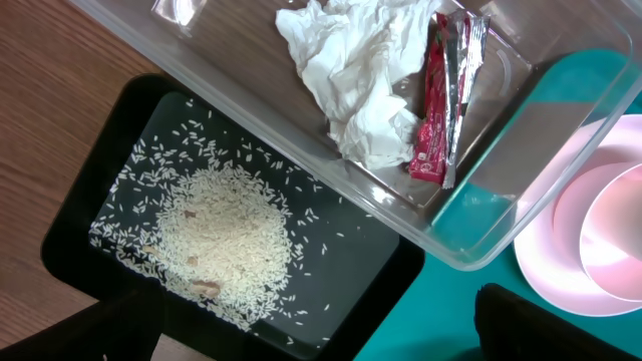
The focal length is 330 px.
How far the fingers are from the black tray seen at (118, 132)?
I estimate 24.7 centimeters.
